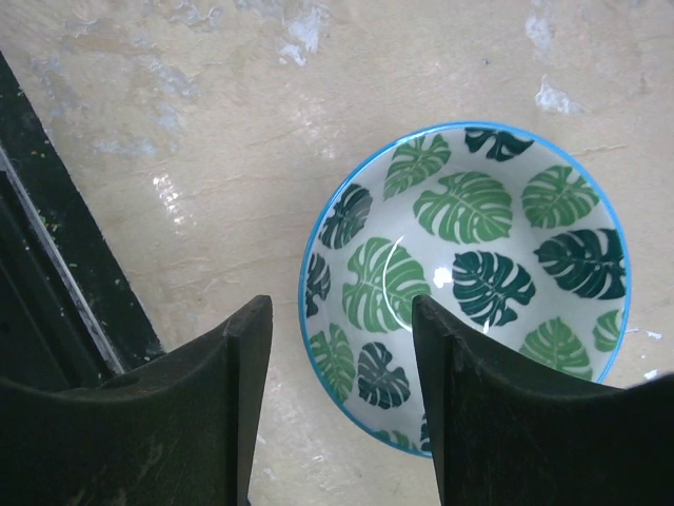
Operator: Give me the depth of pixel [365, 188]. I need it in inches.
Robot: 5.9
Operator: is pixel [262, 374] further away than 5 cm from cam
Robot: yes
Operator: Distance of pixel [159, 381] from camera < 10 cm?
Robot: yes
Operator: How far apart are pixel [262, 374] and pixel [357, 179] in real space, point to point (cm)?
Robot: 7.2
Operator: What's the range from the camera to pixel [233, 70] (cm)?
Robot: 21.8
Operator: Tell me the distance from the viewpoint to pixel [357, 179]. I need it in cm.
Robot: 14.2
